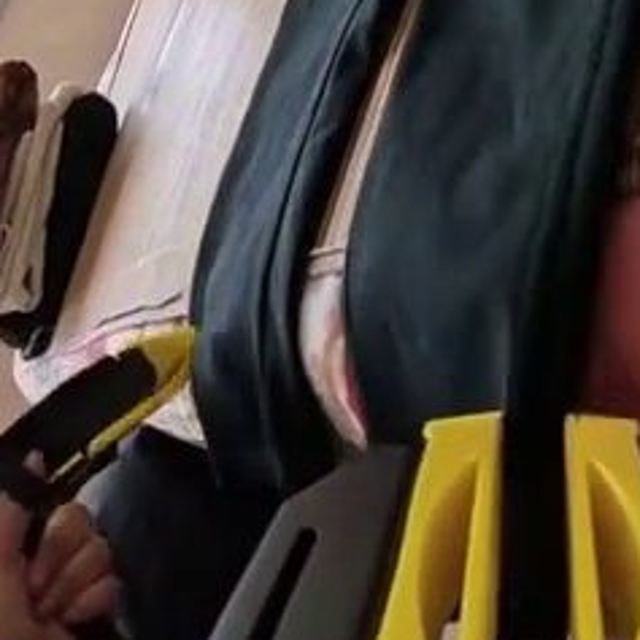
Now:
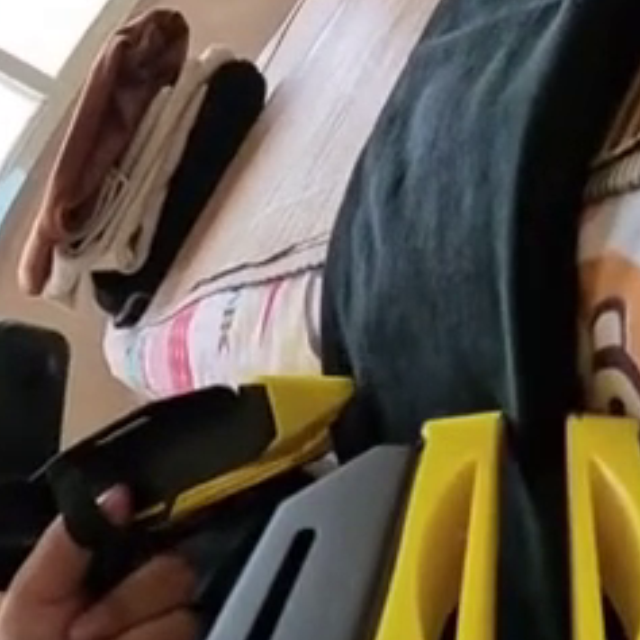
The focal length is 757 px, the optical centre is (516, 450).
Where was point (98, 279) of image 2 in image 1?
[1, 322]
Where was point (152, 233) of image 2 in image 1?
[42, 270]
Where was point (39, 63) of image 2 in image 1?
out of view
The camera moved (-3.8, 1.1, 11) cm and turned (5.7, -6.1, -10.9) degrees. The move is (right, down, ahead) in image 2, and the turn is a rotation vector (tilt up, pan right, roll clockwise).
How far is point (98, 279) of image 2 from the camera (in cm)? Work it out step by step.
Same point in image 1: (1, 322)
Lens distortion: too large to triangulate
Estimated depth ≈ 85.8 cm
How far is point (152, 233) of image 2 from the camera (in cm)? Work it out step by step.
Same point in image 1: (42, 270)
Lens distortion: too large to triangulate
Estimated depth ≈ 80.6 cm
